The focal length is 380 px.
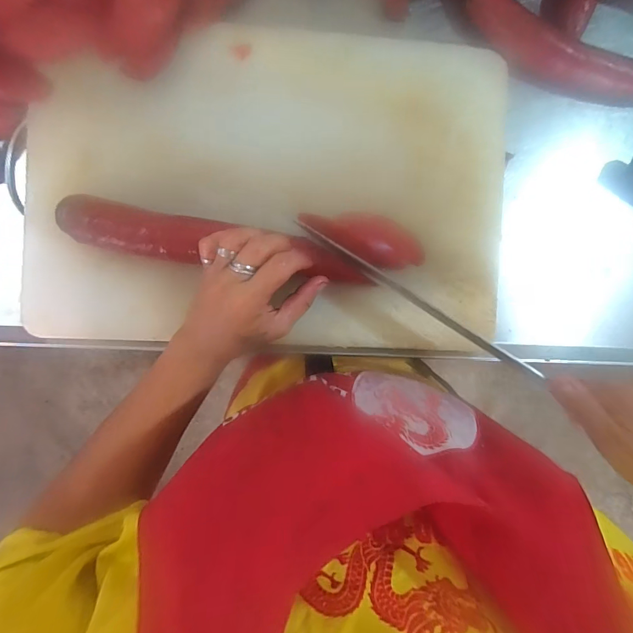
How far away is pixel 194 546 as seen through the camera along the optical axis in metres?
0.195

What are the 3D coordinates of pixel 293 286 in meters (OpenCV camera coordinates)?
(-0.019, -0.028, 0.335)

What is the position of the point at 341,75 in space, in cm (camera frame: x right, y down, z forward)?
(2.5, -23.5, 35.3)

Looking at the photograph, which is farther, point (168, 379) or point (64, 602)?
point (168, 379)

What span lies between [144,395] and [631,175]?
0.526 metres

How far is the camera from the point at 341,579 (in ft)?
0.567

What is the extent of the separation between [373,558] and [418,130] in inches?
13.43

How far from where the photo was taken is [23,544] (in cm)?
26.7

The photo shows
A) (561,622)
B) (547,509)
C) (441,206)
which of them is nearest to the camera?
(561,622)

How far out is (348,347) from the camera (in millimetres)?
371

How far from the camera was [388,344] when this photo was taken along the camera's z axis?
1.209ft

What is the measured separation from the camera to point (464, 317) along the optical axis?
14.48 inches

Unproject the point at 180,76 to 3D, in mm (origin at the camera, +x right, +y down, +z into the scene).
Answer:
(-122, -219, 340)

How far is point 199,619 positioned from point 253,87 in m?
0.385

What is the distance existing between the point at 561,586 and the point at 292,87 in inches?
15.98

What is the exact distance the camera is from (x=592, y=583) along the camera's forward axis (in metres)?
0.168

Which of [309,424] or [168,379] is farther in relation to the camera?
[168,379]

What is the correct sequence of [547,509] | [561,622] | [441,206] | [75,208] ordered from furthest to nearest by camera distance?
[441,206] → [75,208] → [547,509] → [561,622]

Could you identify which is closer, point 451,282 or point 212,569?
point 212,569

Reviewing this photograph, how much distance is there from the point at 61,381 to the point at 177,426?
1.137 meters

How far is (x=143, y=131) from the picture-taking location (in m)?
0.349

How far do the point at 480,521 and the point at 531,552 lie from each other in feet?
0.079

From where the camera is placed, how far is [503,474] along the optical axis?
22.1 centimetres
